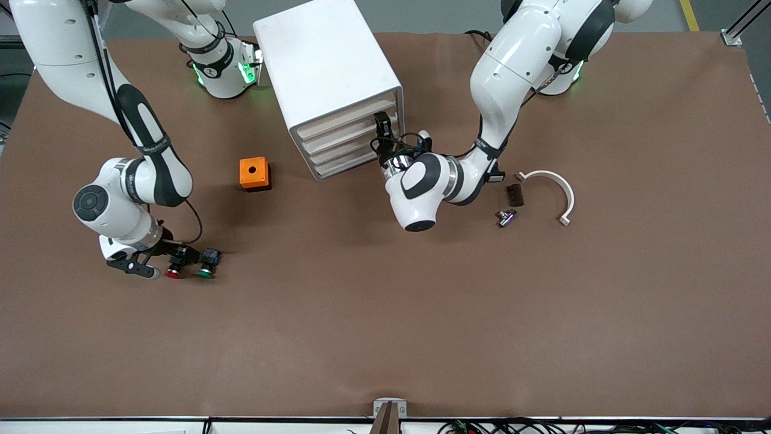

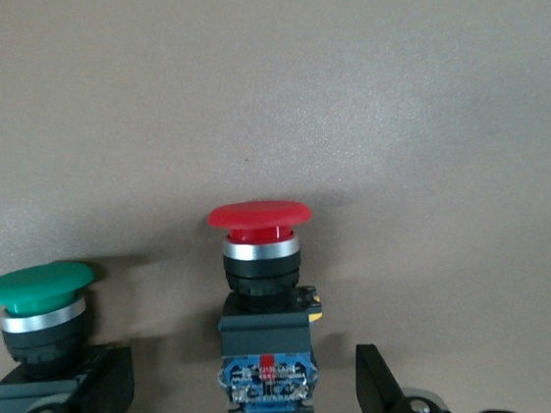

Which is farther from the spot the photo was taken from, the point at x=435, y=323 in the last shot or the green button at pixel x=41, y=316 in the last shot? The point at x=435, y=323 in the last shot
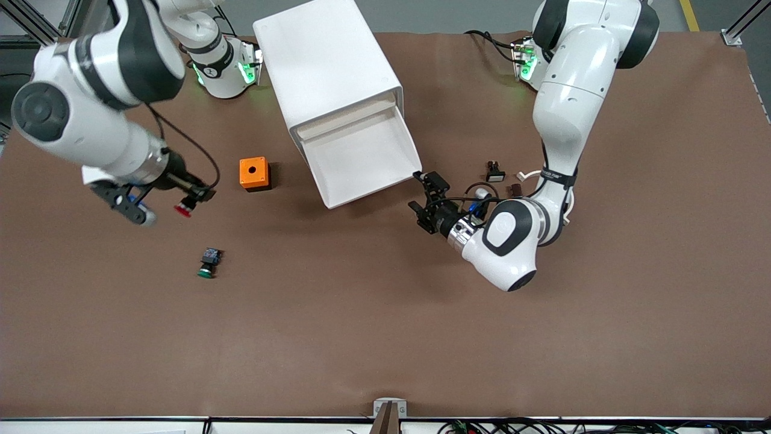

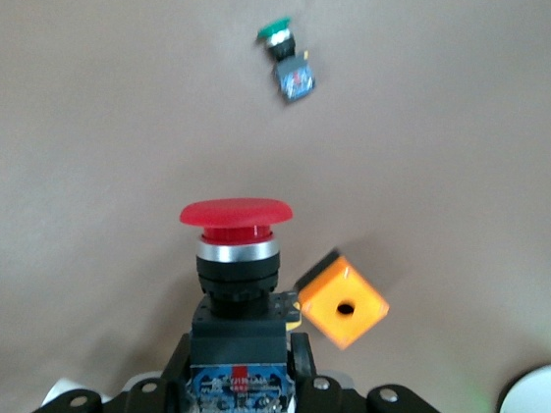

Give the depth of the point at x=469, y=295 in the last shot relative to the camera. Approx. 51.6 cm
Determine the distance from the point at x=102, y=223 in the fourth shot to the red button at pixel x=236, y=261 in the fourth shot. Approx. 38.2 cm
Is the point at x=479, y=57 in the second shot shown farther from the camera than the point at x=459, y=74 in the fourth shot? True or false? False
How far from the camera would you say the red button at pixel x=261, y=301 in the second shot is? Approx. 14.5 cm
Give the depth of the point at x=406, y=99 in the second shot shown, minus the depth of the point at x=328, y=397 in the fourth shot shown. 5.1 cm
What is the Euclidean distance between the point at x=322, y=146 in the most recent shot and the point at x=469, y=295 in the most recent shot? Approx. 29.2 cm
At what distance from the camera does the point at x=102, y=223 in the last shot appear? Approx. 45.6 cm
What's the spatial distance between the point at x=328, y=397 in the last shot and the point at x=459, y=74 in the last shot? Approx. 43.5 cm
